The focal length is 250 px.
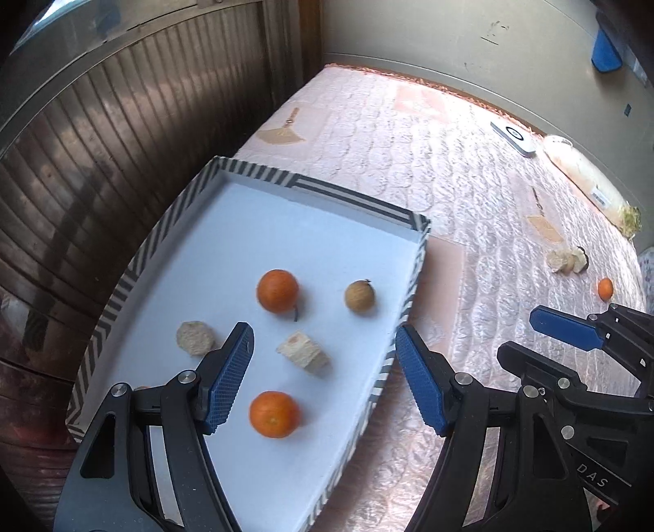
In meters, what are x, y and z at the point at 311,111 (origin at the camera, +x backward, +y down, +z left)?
(-0.338, -0.243, 0.019)

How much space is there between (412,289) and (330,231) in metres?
0.095

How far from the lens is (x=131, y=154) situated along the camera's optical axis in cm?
23.1

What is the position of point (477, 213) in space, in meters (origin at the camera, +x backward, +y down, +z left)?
(-0.243, -0.062, -0.175)

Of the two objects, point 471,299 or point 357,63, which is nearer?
point 471,299

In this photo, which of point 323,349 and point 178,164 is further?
point 178,164

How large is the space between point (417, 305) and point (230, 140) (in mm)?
460

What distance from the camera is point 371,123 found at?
320 mm

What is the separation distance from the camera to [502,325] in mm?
187

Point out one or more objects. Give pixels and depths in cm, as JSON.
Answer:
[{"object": "pale round slice", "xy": [194, 336], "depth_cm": 16.6}, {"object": "pale chunk", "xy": [304, 355], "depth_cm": 15.3}, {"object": "brown round fruit", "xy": [359, 296], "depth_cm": 17.9}, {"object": "tray", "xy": [360, 204], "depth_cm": 21.4}]

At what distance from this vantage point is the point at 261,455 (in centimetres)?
14.5

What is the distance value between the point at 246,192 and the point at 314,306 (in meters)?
0.146

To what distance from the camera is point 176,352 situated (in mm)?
178

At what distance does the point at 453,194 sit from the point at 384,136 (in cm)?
12.4

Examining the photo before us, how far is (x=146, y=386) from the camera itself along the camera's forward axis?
162 mm

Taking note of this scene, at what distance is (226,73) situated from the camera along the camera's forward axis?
0.334m

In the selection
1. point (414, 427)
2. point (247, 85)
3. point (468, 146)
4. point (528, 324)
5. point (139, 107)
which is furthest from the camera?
point (247, 85)

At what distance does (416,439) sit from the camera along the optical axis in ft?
0.491
